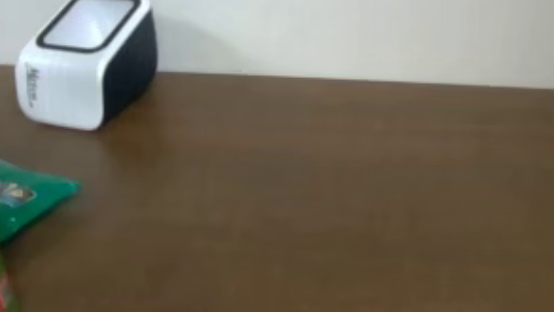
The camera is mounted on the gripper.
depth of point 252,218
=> 42.2 cm or so.
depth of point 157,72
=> 65.5 cm or so.
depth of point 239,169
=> 47.9 cm or so.
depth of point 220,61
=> 64.5 cm or so.
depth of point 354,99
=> 58.6 cm or so.
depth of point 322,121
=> 54.8 cm or so.
